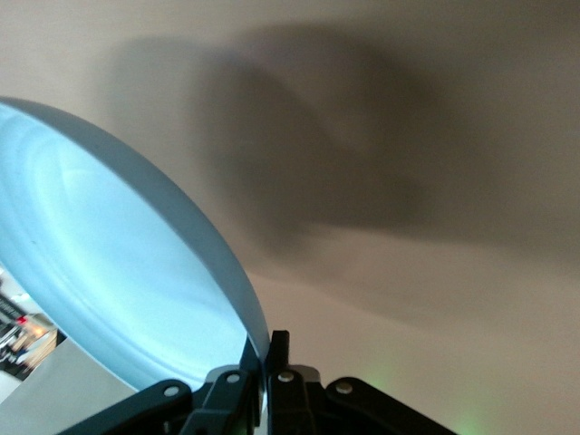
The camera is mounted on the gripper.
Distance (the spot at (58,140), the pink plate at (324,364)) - pink plate not visible
